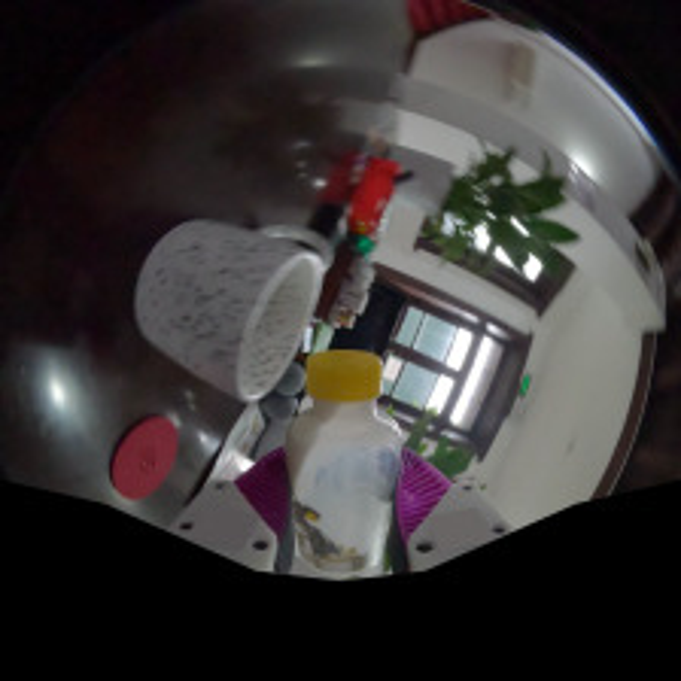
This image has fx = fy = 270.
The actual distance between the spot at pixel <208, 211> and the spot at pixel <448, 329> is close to 375 cm.
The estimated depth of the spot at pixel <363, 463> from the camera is 10 cm.
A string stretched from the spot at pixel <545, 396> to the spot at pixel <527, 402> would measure 37 cm.
